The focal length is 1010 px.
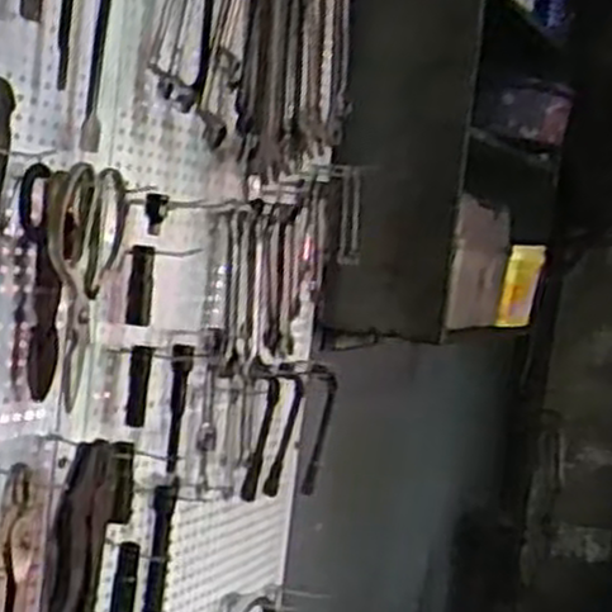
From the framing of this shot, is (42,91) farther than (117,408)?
No

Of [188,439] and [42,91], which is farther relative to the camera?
[188,439]

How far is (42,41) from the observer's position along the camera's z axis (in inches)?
33.26

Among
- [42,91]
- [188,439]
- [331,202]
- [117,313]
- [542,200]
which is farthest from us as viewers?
[542,200]

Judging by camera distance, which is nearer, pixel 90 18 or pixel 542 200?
pixel 90 18

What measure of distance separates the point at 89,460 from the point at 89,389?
121 millimetres

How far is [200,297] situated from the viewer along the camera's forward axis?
3.830 ft

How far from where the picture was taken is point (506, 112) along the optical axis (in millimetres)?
2210

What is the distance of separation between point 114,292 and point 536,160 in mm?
1345

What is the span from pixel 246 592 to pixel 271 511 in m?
0.113

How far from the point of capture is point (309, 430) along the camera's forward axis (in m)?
1.410

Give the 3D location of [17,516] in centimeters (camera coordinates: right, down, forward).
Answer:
(-23.6, 17.2, 80.9)

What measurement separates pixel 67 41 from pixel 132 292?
10.01 inches

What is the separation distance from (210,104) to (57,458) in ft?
1.278

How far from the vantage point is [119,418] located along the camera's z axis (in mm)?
1020

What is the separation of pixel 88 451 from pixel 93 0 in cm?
40.3

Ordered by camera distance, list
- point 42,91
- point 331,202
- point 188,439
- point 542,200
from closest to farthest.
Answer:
point 42,91 < point 188,439 < point 331,202 < point 542,200

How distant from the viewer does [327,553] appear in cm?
183.1

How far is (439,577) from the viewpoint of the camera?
1975 millimetres

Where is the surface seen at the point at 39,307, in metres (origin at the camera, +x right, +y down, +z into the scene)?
(-0.233, 0.001, 0.867)

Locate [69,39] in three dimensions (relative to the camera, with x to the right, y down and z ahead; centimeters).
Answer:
(-20.9, -23.5, 87.0)

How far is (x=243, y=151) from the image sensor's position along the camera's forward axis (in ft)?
3.638

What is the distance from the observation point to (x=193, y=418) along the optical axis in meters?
1.103
